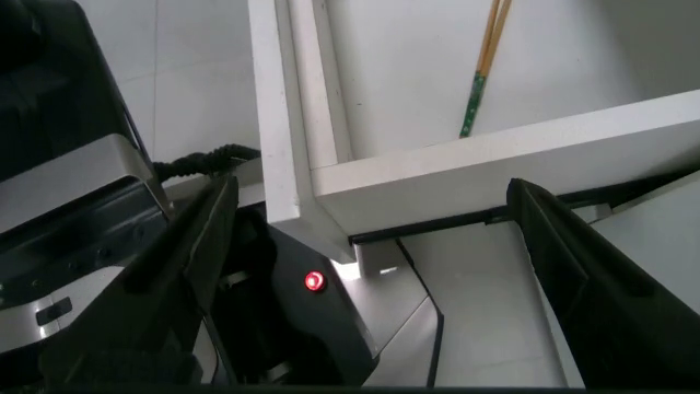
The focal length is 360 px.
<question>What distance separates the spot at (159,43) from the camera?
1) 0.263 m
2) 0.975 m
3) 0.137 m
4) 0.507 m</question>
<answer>2</answer>
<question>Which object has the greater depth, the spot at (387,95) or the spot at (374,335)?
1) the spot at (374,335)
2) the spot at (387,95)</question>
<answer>1</answer>
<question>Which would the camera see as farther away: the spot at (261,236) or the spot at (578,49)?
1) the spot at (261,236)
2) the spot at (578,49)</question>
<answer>1</answer>
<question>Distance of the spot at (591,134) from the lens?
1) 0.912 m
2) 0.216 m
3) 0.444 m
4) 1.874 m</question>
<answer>2</answer>
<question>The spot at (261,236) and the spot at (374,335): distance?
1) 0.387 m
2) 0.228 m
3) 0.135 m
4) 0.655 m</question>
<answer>2</answer>
